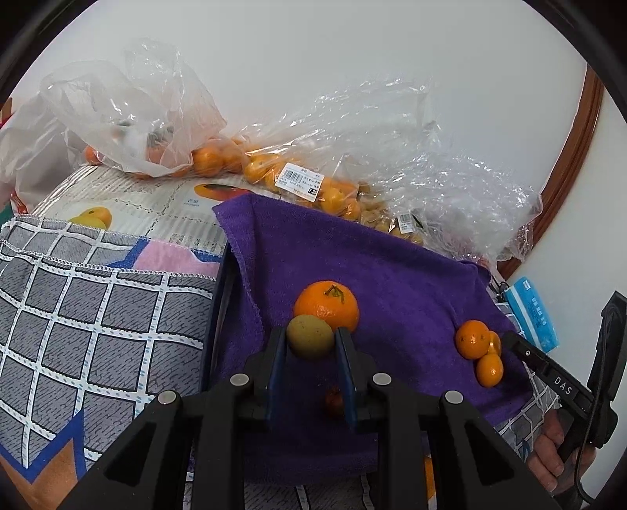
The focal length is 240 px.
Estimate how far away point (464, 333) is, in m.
0.20
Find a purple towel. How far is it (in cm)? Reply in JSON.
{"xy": [414, 296], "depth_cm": 24.6}
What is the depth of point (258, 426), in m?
0.06
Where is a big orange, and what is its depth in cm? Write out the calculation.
Position in the image: (327, 300)
Opposite edges: (301, 293), (359, 315)
Span in the image = sqrt((359 - 301)**2 + (315 - 293)**2) = 62 px
True span ~ 4.0 cm
Depth = focal length * true span / span in the image = 240 * 4.0 / 62 = 15.5 cm
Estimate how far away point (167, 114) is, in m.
0.14
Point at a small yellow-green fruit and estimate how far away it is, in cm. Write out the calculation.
Position in the image: (310, 335)
Opposite edges: (310, 315), (310, 359)
Span in the image = 359 - 315 = 44 px
True span ~ 2.2 cm
Depth = focal length * true span / span in the image = 240 * 2.2 / 44 = 12.0 cm
